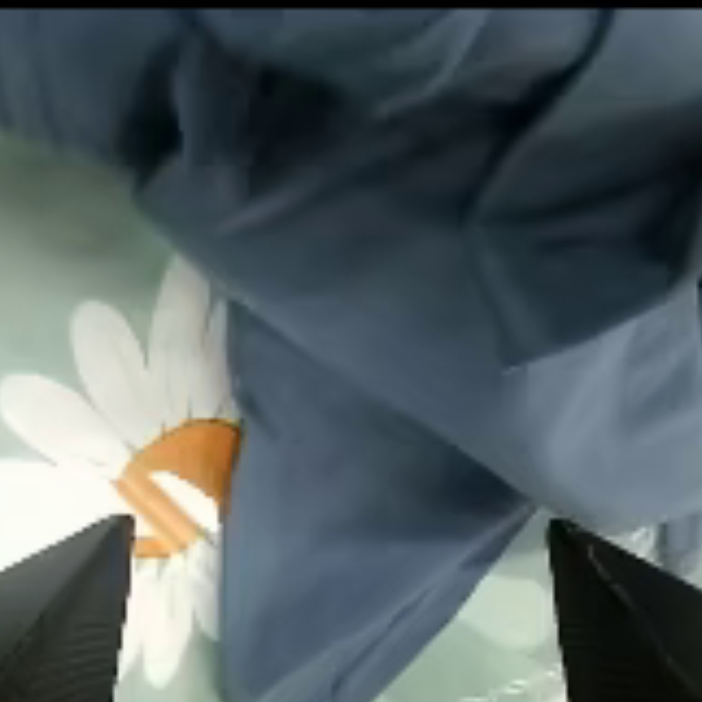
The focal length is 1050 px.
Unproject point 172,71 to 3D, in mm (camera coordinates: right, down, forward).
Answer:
(-35, -55, 209)

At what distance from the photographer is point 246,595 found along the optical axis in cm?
28.9

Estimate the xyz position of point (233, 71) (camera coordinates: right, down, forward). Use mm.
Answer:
(-23, -56, 211)

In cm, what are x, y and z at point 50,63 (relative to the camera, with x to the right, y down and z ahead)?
(-5.5, -5.2, 19.3)

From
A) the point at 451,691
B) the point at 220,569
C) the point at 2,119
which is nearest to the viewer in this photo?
the point at 2,119

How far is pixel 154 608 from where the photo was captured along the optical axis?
26.9cm

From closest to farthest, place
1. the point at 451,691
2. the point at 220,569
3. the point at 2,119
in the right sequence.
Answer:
the point at 2,119 → the point at 220,569 → the point at 451,691

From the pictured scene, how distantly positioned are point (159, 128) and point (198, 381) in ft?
0.204

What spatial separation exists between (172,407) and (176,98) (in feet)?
0.238

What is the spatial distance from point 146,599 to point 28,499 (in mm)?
52

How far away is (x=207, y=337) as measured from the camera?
244 millimetres

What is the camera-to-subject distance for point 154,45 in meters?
0.206

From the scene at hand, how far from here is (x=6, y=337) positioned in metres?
0.209

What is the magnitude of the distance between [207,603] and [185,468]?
4.9cm

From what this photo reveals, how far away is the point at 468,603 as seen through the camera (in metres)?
0.379

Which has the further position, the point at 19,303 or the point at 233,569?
the point at 233,569

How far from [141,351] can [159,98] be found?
56mm

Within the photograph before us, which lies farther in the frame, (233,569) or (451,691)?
(451,691)

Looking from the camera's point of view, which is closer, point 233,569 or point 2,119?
point 2,119

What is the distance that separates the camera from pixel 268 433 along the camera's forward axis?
0.884ft

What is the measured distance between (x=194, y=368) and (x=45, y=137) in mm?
67

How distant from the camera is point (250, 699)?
0.303 meters

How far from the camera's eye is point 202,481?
0.262 m
